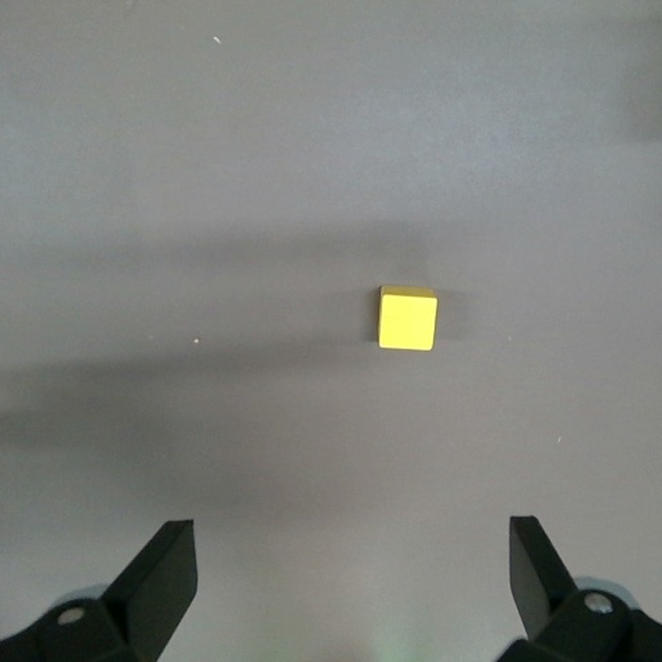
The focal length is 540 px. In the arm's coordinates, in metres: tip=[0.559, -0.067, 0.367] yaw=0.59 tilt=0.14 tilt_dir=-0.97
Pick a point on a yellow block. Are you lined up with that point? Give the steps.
Yellow block: at (407, 309)
Where the gripper would land: (372, 295)
Gap right in the picture ≈ 0.032 m
Gap up in the picture ≈ -0.004 m
Picture right, in the arm's axes = (cos(yaw), sin(yaw)) = (cos(0.59), sin(0.59)) = (0.831, 0.556)
Picture up, in the arm's axes = (-sin(yaw), cos(yaw)) = (-0.556, 0.831)
Move = gap right × picture right + gap up × picture up = 0.032 × (0.831, 0.556) + (-0.004) × (-0.556, 0.831) = (0.029, 0.014) m
Target = tip + move = (0.559, -0.067) + (0.029, 0.014) = (0.588, -0.053) m
Distance to move = √(0.029² + 0.014²) = 0.032 m
Lined up (within 0.02 m)? 0.032 ≥ 0.02, so no
